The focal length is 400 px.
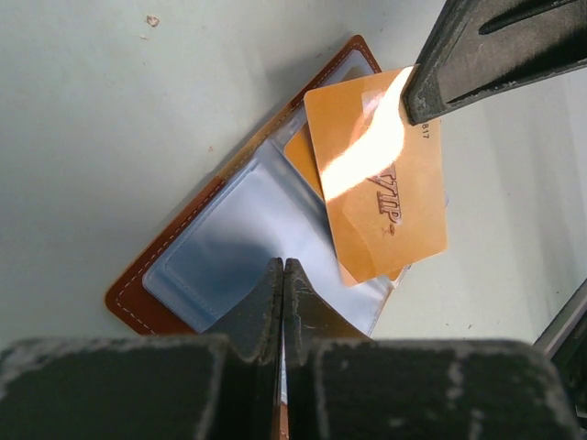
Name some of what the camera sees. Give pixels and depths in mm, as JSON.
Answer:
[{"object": "orange credit card", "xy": [383, 196], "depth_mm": 163}]

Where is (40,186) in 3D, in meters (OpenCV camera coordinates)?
(-0.074, -0.010, 0.113)

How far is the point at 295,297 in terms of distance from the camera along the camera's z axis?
0.103 metres

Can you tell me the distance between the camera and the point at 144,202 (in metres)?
0.130

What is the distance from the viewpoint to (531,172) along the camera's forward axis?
0.299m

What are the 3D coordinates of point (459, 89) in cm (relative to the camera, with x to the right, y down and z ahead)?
(6.3, -5.0, 15.0)

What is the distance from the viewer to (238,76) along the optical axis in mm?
153

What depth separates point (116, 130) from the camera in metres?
0.126

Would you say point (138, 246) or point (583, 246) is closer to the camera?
point (138, 246)

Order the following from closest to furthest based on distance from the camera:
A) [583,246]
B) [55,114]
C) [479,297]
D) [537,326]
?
[55,114]
[479,297]
[537,326]
[583,246]

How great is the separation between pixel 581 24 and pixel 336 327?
143 millimetres

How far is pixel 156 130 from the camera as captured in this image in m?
0.133

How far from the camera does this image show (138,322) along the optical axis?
12.7 cm

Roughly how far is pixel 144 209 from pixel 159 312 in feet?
0.113

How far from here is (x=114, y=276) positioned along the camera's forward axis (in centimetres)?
12.4

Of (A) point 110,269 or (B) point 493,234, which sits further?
(B) point 493,234

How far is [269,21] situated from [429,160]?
0.289ft

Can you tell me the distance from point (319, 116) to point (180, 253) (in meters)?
0.071
